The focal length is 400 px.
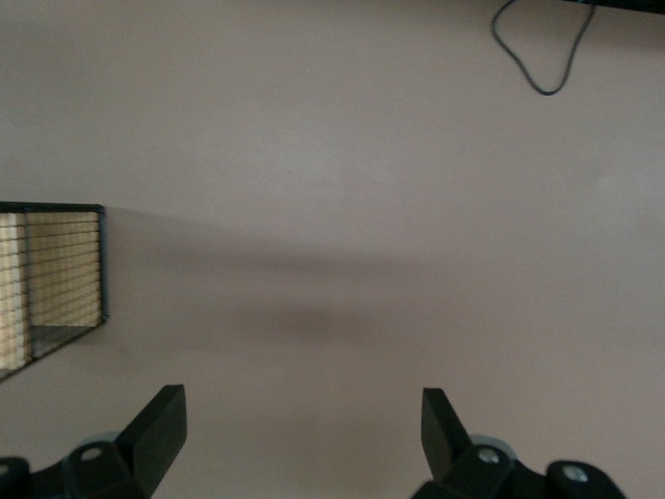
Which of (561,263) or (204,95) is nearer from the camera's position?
(204,95)

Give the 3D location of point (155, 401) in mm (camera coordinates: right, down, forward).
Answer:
(-60, 51, 134)

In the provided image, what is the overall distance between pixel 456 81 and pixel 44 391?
69.9 centimetres

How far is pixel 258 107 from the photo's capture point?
1.705 ft

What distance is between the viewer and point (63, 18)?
1.616ft

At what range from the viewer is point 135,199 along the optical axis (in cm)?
52.4

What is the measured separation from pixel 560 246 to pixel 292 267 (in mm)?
379

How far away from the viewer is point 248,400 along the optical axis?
0.565 metres

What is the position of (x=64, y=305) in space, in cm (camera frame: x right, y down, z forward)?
(-33.9, 6.8, 50.0)

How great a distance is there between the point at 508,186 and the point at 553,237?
0.099m

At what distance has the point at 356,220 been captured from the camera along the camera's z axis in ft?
1.788

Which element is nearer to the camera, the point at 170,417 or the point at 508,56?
the point at 170,417

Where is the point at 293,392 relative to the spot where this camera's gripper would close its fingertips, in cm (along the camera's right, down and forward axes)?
(-4.8, 14.0, 40.4)

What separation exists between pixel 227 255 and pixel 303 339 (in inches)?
6.16

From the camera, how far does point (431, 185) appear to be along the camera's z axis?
545 mm

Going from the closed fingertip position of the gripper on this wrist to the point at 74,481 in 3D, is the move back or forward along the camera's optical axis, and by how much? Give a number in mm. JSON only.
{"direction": "back", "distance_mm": 68}

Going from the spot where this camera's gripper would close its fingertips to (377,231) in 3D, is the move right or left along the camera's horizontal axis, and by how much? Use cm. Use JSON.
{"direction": "right", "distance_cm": 6.9}

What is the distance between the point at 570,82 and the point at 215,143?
0.484 metres

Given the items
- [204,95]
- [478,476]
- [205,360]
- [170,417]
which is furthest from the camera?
[205,360]

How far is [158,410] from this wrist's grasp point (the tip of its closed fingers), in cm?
5.9

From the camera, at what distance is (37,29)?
49.3cm

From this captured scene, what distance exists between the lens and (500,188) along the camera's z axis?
55.2 centimetres

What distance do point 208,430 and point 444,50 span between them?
613 millimetres

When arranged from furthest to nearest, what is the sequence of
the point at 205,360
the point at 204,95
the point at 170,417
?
1. the point at 205,360
2. the point at 204,95
3. the point at 170,417

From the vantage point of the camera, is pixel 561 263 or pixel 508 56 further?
pixel 561 263

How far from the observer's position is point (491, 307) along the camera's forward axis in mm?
571

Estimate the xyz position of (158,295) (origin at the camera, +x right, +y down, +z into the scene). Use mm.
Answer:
(-238, 60, 541)
